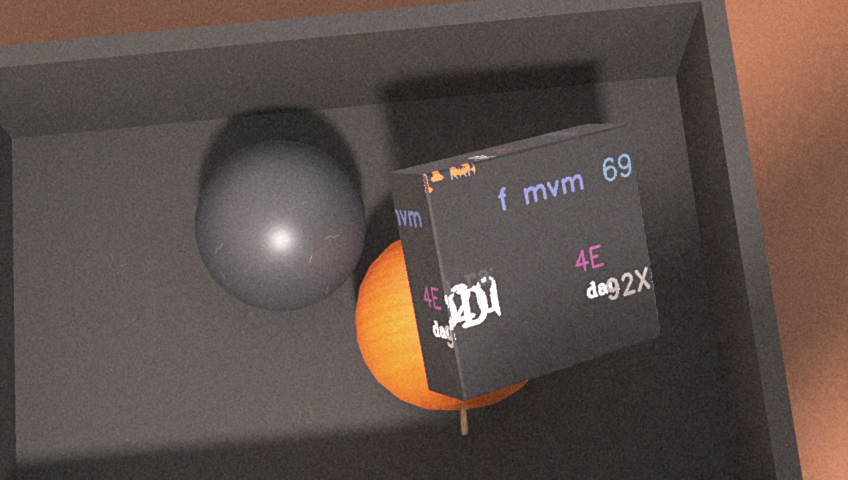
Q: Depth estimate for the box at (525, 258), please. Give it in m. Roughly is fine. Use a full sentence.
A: The camera is separated from the box at (525, 258) by 0.52 m.
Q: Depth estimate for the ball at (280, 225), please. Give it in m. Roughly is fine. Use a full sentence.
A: The camera is separated from the ball at (280, 225) by 0.56 m.
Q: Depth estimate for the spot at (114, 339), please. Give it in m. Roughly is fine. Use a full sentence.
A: The camera is separated from the spot at (114, 339) by 0.62 m.
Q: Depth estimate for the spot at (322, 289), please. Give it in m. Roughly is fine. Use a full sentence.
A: The camera is separated from the spot at (322, 289) by 0.58 m.
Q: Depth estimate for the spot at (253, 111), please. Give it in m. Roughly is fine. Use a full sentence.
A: The camera is separated from the spot at (253, 111) by 0.64 m.
